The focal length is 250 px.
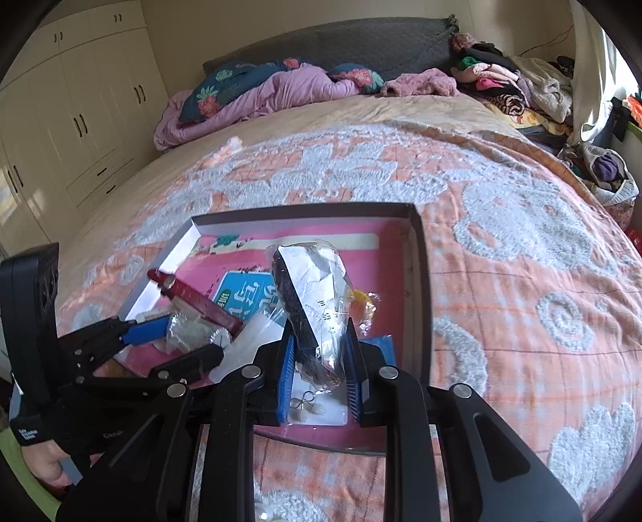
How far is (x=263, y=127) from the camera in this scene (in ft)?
3.053

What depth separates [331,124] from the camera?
686mm

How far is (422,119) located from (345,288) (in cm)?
75.0

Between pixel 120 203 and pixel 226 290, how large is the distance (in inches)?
35.06

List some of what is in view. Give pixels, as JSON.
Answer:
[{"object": "lime-green sleeve", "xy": [16, 462]}]

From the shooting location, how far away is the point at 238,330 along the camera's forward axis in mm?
189

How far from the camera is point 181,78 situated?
5.760 ft

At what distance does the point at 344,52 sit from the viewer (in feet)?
4.238

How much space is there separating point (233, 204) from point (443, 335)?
1.202ft

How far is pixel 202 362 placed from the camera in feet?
0.447

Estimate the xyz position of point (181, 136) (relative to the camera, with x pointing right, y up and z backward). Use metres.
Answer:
(-0.859, 0.797, -1.221)

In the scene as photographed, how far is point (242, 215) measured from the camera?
304 mm

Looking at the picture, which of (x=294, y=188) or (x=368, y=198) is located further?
(x=294, y=188)

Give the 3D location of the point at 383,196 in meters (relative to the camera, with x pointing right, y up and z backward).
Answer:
(0.090, 0.093, -0.325)

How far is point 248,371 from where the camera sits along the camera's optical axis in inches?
2.96

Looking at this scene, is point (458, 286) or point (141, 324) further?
point (458, 286)

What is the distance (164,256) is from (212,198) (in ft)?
0.637

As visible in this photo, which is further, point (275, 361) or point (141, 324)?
point (141, 324)
